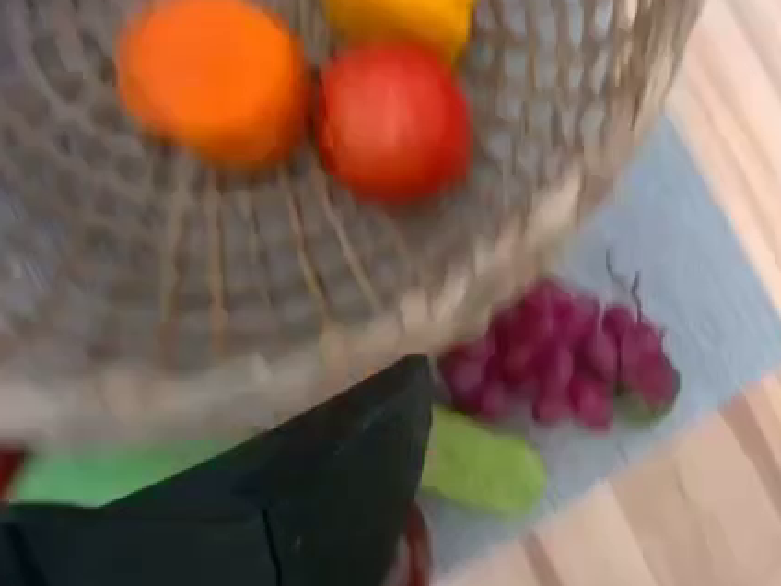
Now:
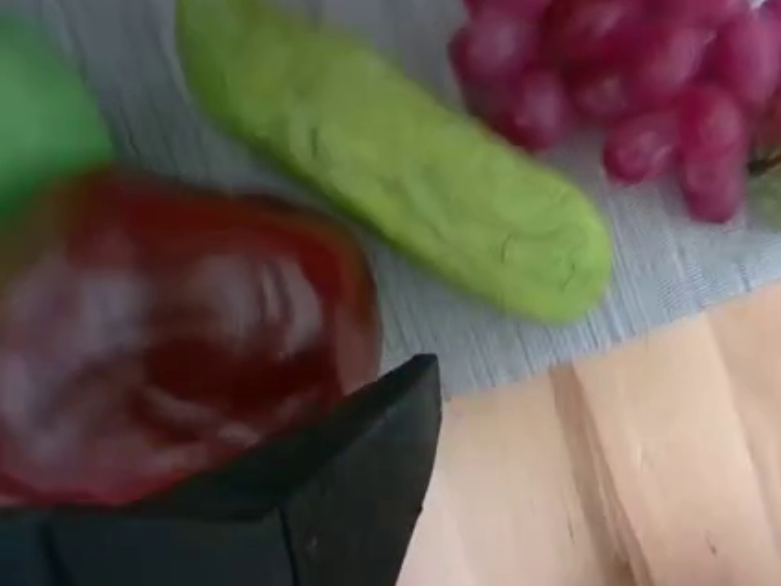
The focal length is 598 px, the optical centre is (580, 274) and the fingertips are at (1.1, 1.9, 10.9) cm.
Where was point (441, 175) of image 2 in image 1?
[453, 453]
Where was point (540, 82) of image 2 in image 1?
[494, 387]
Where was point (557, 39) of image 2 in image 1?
[500, 368]
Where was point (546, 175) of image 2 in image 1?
[504, 443]
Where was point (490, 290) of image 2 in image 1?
[485, 508]
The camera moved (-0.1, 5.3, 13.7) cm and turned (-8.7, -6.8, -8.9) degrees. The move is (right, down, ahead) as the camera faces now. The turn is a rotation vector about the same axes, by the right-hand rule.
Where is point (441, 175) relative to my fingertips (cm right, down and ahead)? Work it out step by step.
In image 1: (453, 453)
Lens distortion: small
With the camera's turn undone = (453, 453) rotated by (8.7, 6.8, 8.9) degrees = (510, 340)
Shift in y = 340 − 175 = 165 px
Pixels from centre = 340 − 274 = 66 px
Depth = (focal length × move down − pixels from centre × move ahead) / shift = (598 × 5.3 − 66 × 13.7) / 165 = (3169.4 − 904.2) / 165 = 2265.2 / 165 = 13.7 cm
Right of the camera = (x − centre x) × depth / focal length = (441 − 580) × 13.7 / 598 = -3.2 cm
Down from the camera = (y − centre y) × depth / focal length = (175 − 274) × 13.7 / 598 = -2.3 cm
Offset = (right, down, depth) − fingertips = (-3.2, -2.3, 13.7) − (1.1, 1.9, 10.9) = (-4.3, -4.2, 2.8) cm
If I closed now, would that point be between the fingertips? no
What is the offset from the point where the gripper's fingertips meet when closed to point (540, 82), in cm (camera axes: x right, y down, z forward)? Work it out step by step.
In image 1: (494, 387)
Lens distortion: small
With the camera's turn undone = (494, 387) rotated by (8.7, 6.8, 8.9) degrees = (557, 286)
Shift in y = 286 − 82 = 204 px
Pixels from centre = 286 − 274 = 12 px
Depth = (focal length × move down − pixels from centre × move ahead) / shift = (598 × 5.3 − 12 × 13.7) / 204 = (3169.4 − 164.4) / 204 = 3005 / 204 = 14.7 cm
Right of the camera = (x − centre x) × depth / focal length = (540 − 580) × 14.7 / 598 = -1.0 cm
Down from the camera = (y − centre y) × depth / focal length = (82 − 274) × 14.7 / 598 = -4.7 cm
Offset = (right, down, depth) − fingertips = (-1.0, -4.7, 14.7) − (1.1, 1.9, 10.9) = (-2.1, -6.6, 3.8) cm
If I closed now, would that point be between the fingertips? no
